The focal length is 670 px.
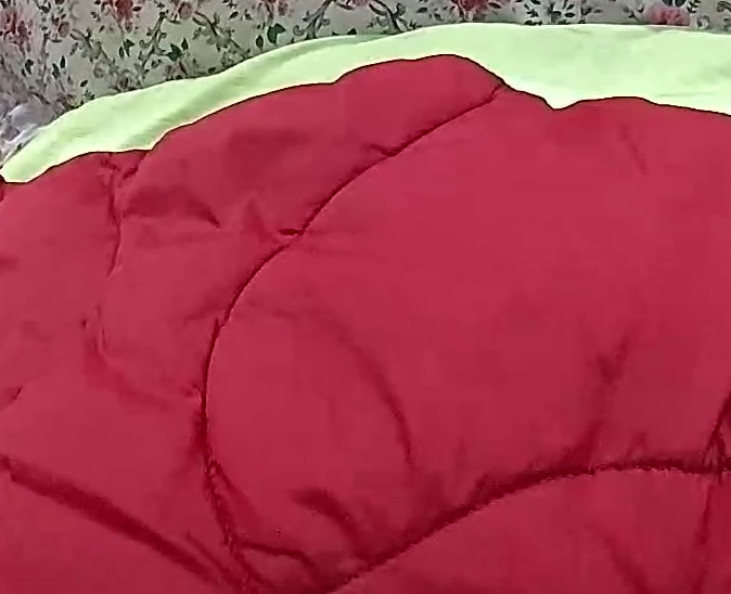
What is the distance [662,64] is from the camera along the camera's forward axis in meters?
0.359

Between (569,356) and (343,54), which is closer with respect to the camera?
(569,356)

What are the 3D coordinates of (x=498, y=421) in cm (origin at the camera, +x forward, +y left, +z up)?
(12.0, -2.4, -2.3)

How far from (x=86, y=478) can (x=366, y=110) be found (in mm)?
129

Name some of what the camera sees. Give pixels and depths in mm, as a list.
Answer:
- jacket [473, 377]: 126 mm

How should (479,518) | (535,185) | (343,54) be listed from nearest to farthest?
(479,518), (535,185), (343,54)

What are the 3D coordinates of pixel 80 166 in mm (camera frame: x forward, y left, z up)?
(269, 124, 62)

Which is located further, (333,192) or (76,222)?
(76,222)

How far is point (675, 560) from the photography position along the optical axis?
10.1 centimetres

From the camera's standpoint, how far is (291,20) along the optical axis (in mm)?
476

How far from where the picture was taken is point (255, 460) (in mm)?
126

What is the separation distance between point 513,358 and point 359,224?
2.22 inches

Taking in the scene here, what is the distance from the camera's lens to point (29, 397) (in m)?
0.158

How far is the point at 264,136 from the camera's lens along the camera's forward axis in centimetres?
20.8

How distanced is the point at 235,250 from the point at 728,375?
122 mm

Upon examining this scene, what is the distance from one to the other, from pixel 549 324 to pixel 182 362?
8.0 cm

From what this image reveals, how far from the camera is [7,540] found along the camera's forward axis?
122 mm

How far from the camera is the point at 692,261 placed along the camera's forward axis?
132 millimetres
